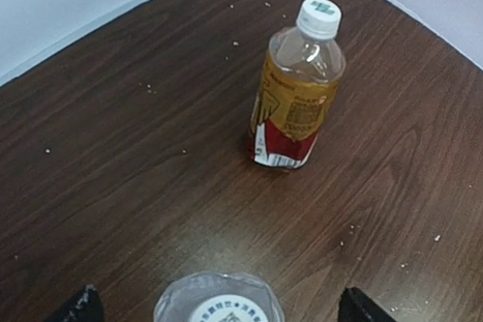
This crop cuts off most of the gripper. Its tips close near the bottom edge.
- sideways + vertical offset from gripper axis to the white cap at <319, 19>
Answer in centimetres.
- Right by 7 centimetres, up by 6 centimetres.
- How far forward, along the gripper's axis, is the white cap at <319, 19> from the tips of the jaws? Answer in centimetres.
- About 18 centimetres.
